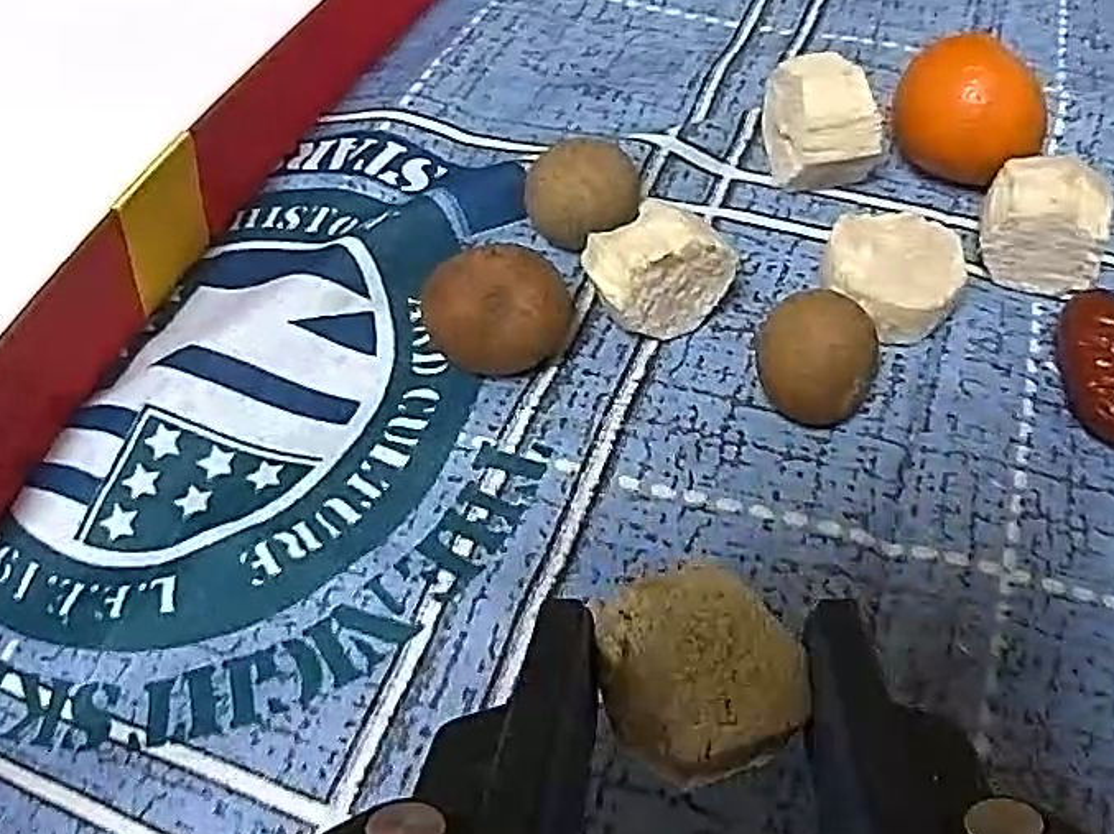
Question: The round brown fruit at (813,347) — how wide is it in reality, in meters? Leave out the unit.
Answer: 0.021

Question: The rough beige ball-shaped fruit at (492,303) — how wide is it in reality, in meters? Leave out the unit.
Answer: 0.024

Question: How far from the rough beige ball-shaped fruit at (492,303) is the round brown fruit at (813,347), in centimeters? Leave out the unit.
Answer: 5.5

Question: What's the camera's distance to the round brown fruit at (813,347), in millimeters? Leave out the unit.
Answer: 166

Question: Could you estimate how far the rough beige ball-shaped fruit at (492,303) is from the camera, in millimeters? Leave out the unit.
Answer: 171

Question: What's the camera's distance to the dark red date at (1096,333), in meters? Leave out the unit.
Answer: 0.176

